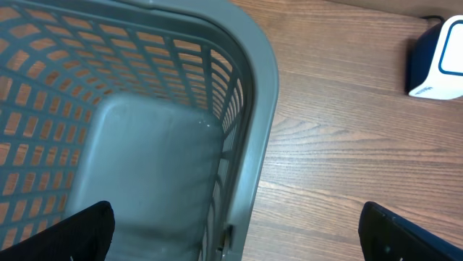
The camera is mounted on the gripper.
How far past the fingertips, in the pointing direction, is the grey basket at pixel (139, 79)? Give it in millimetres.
About 257 mm, forward only.
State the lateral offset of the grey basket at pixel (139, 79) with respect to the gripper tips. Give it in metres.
From here, 0.132 m left.
